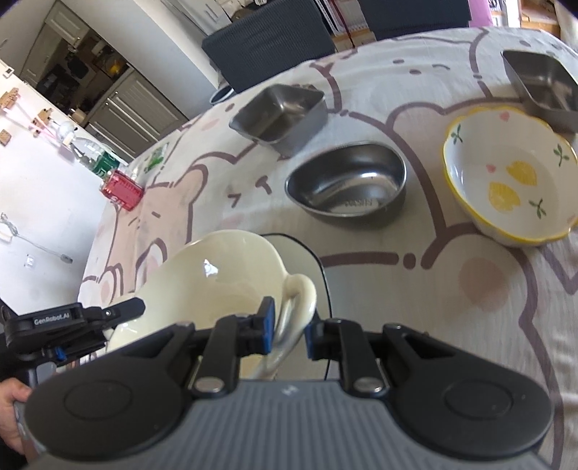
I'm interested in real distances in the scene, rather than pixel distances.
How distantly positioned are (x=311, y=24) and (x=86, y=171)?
1106 mm

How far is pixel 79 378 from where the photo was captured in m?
0.05

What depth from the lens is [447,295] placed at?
0.19 meters

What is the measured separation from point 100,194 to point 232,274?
1189 mm

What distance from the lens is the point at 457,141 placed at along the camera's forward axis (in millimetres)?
204

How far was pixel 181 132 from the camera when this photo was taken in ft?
1.88

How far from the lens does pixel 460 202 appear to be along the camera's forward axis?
0.18 m

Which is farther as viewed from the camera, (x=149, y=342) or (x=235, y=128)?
(x=235, y=128)

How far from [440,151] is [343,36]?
1.86 meters

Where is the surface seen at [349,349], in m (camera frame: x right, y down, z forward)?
(0.018, 0.031, 0.074)

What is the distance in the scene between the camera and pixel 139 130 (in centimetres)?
226.6

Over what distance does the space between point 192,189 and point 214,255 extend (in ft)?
0.89

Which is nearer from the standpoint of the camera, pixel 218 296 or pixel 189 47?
pixel 218 296

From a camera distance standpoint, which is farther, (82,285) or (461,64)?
(82,285)

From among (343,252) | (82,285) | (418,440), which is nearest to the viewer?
(418,440)

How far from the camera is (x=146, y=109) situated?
2.04m

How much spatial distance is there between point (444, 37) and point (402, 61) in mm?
124

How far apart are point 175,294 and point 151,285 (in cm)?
2.6

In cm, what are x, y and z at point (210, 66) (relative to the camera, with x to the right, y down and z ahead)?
(-67.2, -152.0, 185.9)

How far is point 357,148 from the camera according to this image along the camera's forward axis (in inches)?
9.64

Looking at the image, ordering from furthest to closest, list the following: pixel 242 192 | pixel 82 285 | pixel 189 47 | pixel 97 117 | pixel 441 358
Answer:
pixel 97 117, pixel 189 47, pixel 82 285, pixel 242 192, pixel 441 358

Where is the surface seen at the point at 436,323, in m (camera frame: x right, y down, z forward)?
(0.118, 0.063, 0.187)

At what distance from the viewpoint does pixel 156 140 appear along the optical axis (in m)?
2.42
